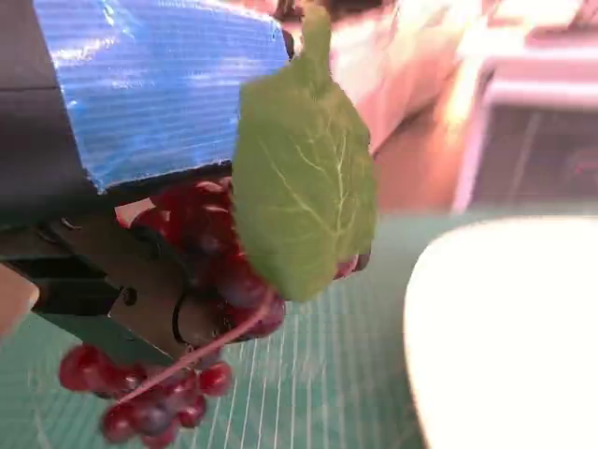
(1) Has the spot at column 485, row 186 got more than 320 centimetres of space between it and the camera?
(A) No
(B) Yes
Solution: (A) No
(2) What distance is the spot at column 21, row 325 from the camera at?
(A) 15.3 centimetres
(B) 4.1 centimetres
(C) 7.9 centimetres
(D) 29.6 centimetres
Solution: (D) 29.6 centimetres
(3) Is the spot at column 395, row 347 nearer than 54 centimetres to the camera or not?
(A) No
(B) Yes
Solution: (B) Yes
